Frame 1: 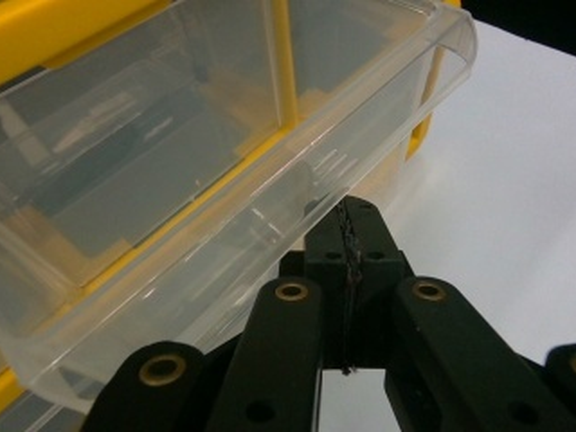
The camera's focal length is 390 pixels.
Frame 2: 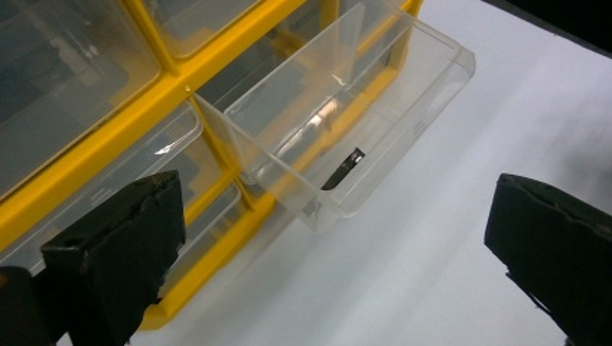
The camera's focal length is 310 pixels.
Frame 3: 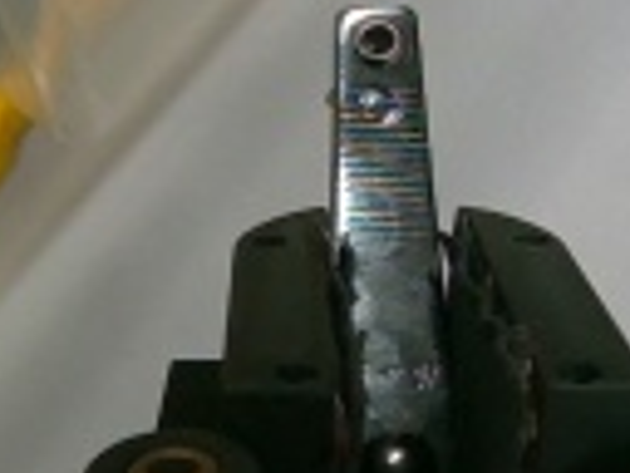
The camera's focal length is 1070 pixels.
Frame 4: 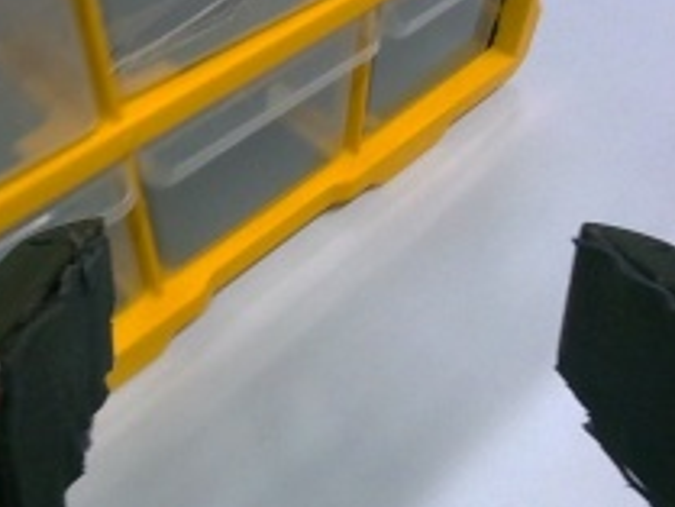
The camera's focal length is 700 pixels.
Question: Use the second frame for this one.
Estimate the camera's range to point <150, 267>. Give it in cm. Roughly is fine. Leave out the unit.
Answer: 7

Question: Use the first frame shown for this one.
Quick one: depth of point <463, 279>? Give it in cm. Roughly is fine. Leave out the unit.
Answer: 26

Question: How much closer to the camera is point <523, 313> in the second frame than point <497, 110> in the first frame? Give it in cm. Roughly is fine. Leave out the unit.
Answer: 6

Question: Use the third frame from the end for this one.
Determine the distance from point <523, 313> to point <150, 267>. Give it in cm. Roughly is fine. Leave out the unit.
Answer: 34

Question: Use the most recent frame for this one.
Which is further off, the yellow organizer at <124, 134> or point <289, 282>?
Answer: point <289, 282>

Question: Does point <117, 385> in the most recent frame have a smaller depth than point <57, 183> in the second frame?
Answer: No.

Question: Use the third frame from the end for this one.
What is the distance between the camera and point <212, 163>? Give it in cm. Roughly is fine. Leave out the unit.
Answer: 21

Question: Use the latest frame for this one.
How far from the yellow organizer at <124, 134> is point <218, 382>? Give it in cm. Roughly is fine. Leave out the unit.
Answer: 12

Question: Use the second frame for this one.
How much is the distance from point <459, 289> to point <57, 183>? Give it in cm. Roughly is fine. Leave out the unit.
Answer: 32

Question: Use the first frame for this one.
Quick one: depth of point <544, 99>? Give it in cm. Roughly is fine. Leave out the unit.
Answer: 35

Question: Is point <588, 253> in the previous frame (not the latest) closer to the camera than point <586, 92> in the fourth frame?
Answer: Yes.

